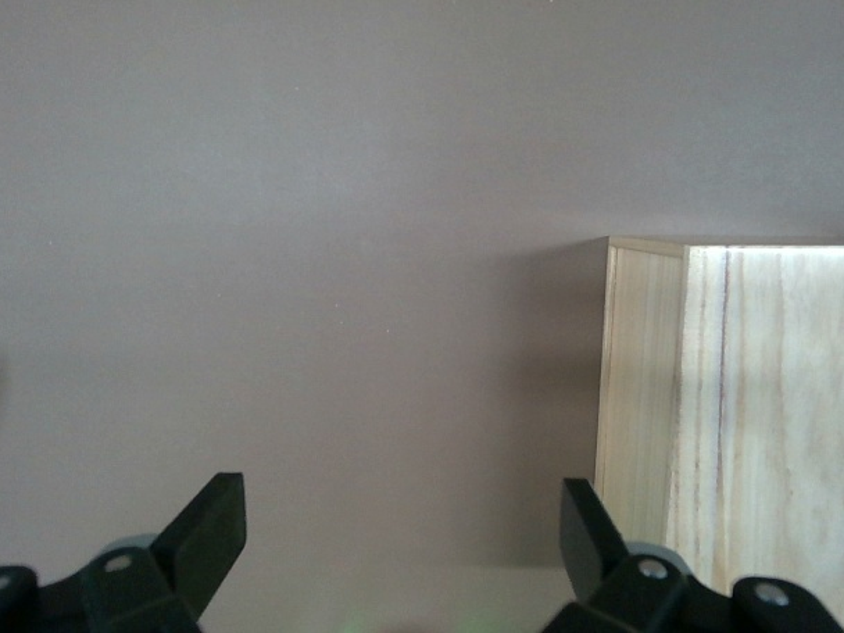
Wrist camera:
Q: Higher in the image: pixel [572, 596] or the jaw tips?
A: the jaw tips
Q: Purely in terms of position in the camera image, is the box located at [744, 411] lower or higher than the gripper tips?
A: higher
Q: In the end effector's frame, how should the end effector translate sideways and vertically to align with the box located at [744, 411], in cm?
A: 24.7 centimeters to the right, 4.1 centimeters down
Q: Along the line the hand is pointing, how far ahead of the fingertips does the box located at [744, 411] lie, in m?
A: approximately 0.245 meters
